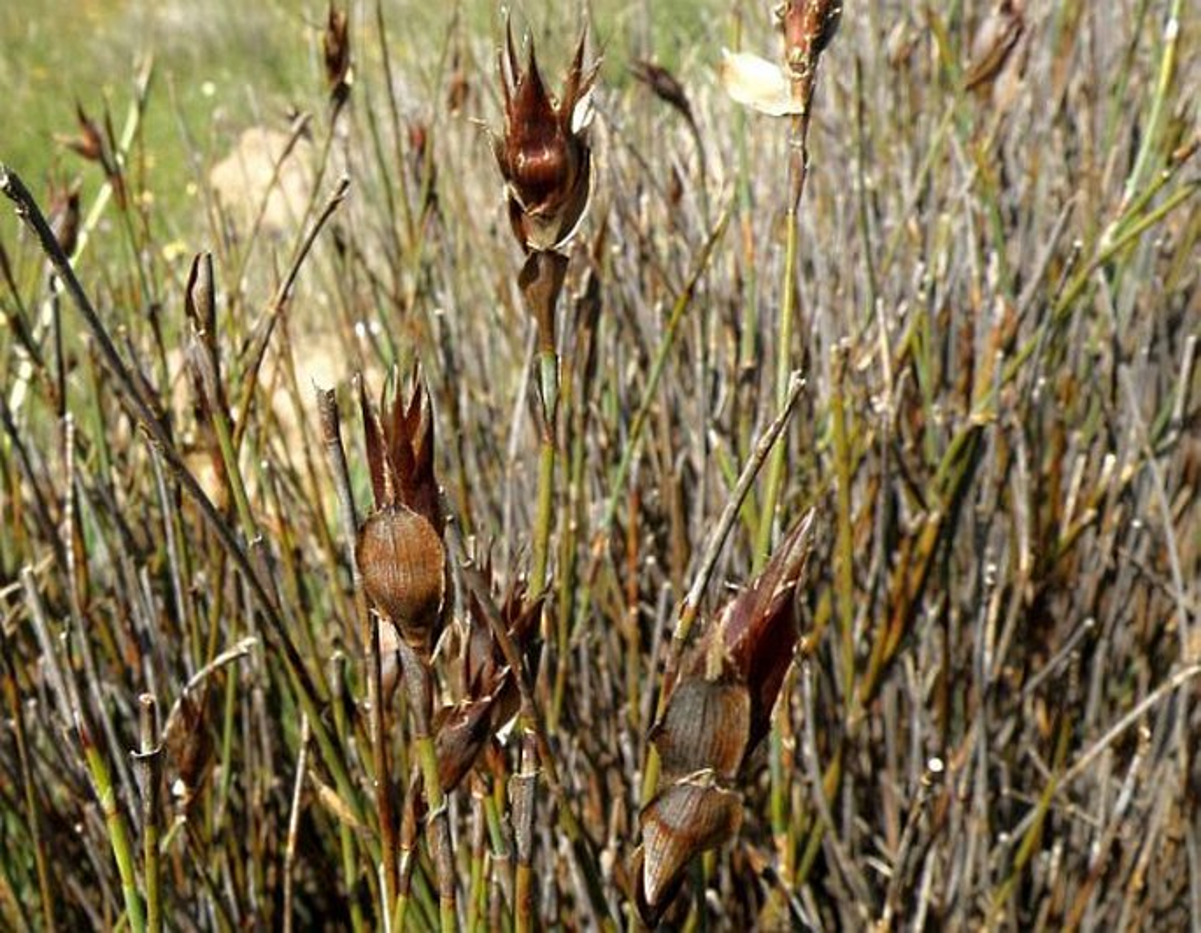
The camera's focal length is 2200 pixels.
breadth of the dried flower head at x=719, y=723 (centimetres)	1
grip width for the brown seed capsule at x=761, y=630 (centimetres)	1
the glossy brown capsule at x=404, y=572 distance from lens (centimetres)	26
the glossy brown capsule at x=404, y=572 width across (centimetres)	1
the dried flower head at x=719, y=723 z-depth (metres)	0.25
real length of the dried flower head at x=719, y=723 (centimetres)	5
